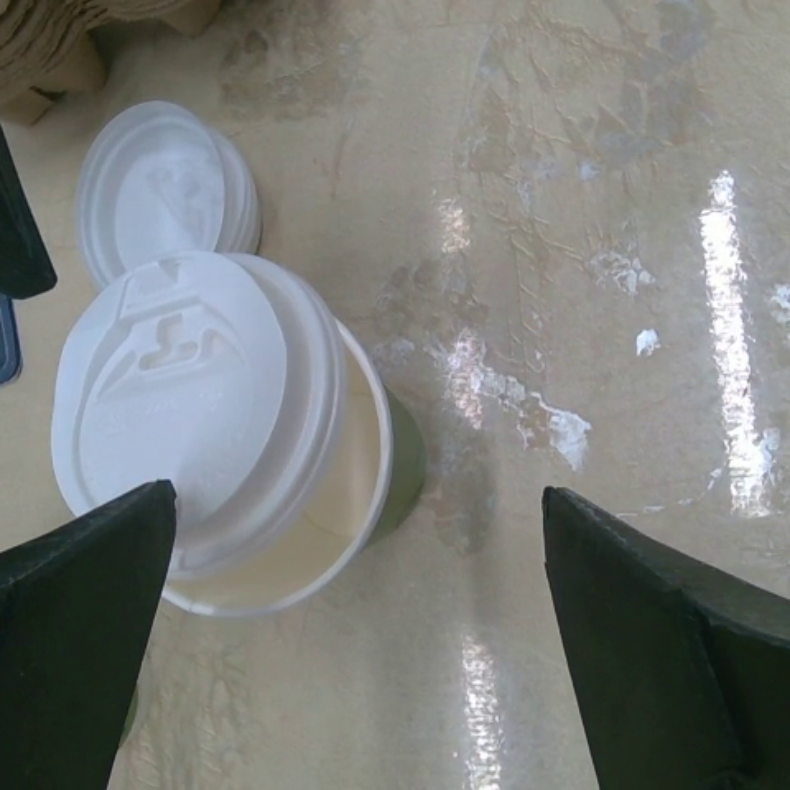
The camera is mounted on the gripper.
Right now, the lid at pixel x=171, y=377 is 2.3 inches from the gripper tips.
